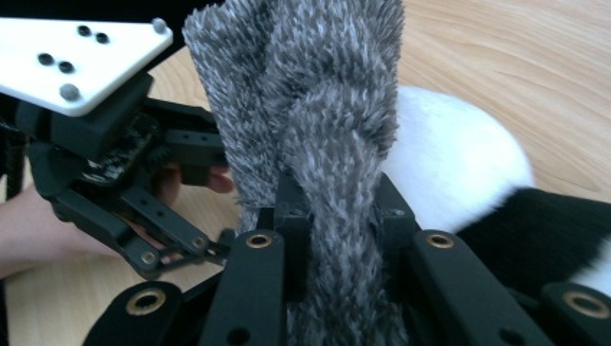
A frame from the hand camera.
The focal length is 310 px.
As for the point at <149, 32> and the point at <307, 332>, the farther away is the point at <149, 32>.
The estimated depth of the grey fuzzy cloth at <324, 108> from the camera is 82 mm.
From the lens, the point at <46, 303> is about 264 mm away.
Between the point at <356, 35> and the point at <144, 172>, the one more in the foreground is the point at <356, 35>.
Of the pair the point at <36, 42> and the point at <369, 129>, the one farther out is the point at <36, 42>.
